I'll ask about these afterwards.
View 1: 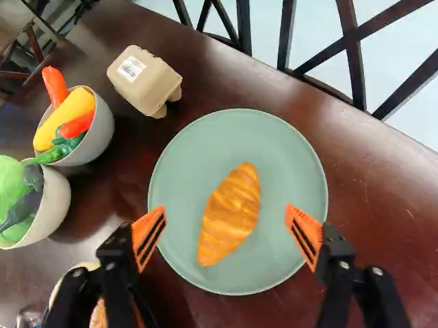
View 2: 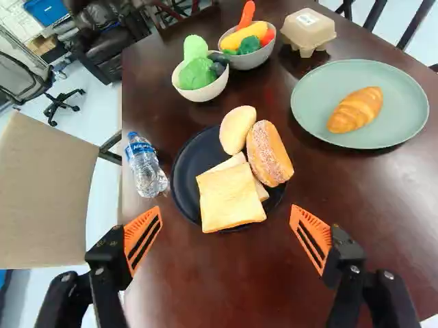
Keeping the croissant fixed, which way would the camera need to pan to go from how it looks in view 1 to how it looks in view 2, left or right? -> left
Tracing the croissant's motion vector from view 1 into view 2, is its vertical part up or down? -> up
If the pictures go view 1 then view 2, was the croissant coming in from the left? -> yes
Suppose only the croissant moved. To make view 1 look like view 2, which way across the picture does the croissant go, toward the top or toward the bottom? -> toward the top
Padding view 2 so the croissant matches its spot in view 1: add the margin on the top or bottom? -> top
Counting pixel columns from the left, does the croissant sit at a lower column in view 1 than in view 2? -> yes
